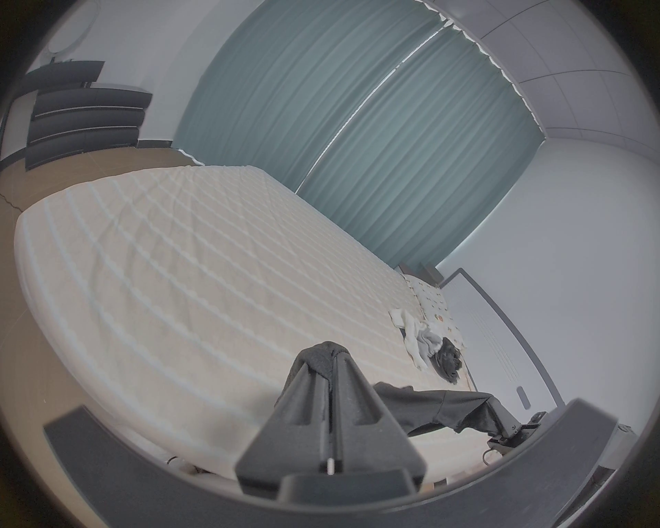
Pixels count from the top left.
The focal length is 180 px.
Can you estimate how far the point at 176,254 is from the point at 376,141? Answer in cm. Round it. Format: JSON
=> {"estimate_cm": 165}
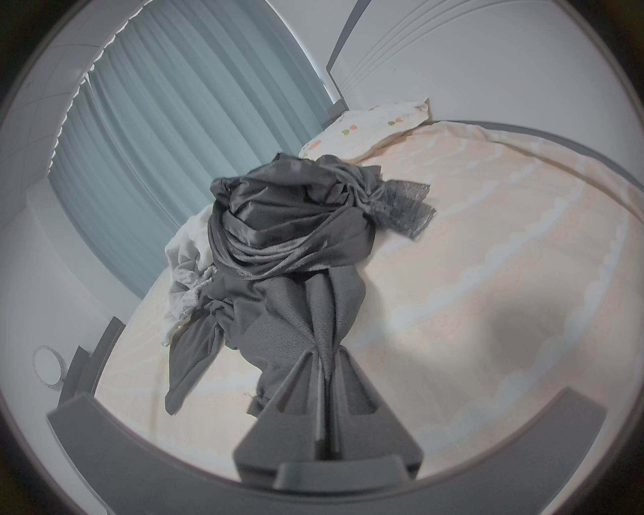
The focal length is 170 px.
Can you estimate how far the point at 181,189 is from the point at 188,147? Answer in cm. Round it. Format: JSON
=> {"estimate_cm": 37}
